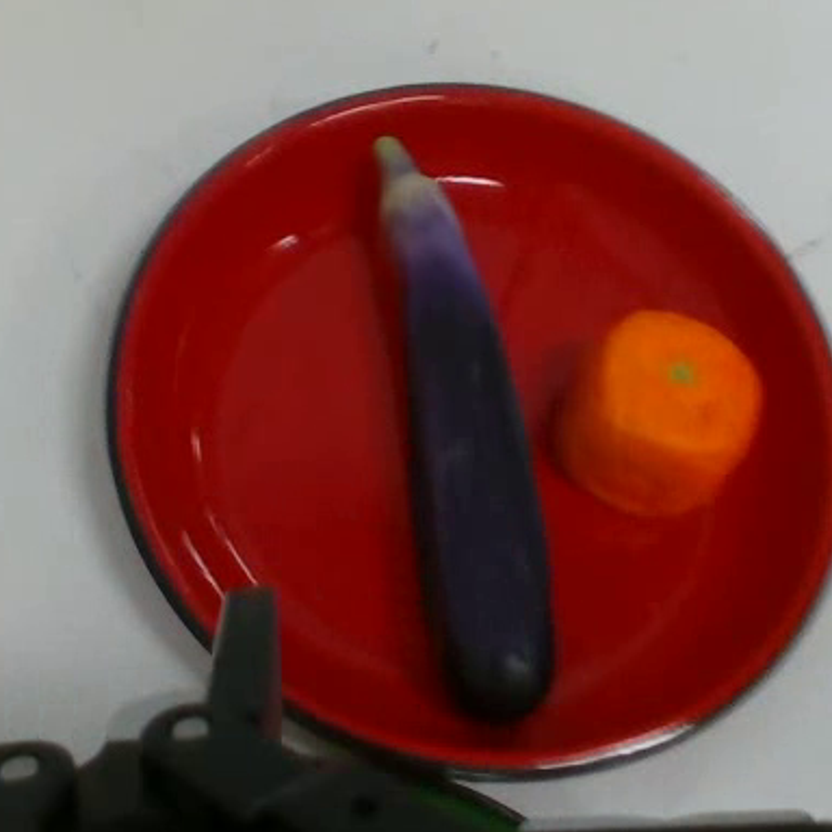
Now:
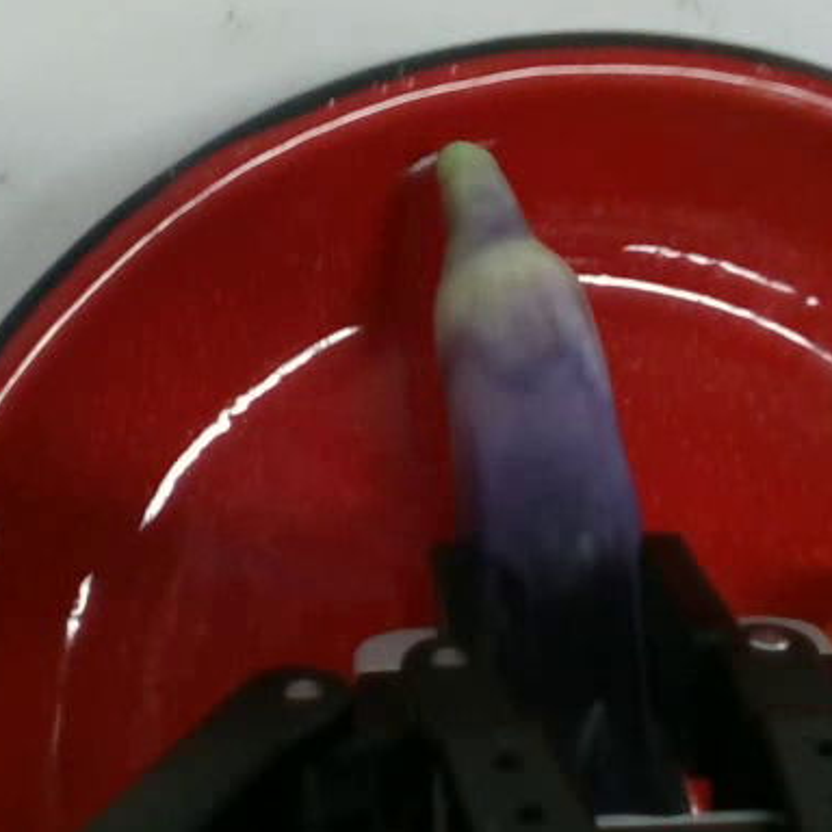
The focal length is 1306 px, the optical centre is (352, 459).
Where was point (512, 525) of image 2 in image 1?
[410, 273]
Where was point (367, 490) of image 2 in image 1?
[346, 303]
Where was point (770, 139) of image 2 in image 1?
[523, 131]
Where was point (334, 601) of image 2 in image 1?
[332, 351]
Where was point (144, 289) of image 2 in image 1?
[243, 188]
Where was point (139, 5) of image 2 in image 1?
[231, 98]
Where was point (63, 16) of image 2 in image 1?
[196, 103]
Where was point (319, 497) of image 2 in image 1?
[323, 305]
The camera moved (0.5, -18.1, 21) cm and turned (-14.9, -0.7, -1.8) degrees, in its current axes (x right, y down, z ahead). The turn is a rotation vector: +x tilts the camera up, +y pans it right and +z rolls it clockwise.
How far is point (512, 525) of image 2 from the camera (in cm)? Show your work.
Match in image 1: (410, 273)
Lens distortion: small
Corrected for the turn = (410, 273) rotated by (14.9, 0.7, 1.8) degrees = (443, -93)
Disparity in y = -93 - 525 = -618 px
Pixels from centre = -93 - 459 = -552 px
Depth = (focal length * move down - pixels from centre * move ahead) / disparity = (1306 * (-18.1) - (-552) * 21) / (-618) = (-23638.6 - (-11592)) / (-618) = -12046.6 / (-618) = 19.5 cm
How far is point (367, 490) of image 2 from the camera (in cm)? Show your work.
Match in image 1: (346, 303)
Lens distortion: small
Corrected for the turn = (346, 303) rotated by (14.9, 0.7, 1.8) degrees = (373, -61)
Disparity in y = -61 - 490 = -551 px
Pixels from centre = -61 - 459 = -520 px
Depth = (focal length * move down - pixels from centre * move ahead) / disparity = (1306 * (-18.1) - (-520) * 21) / (-551) = (-23638.6 - (-10920)) / (-551) = -12718.6 / (-551) = 23.1 cm
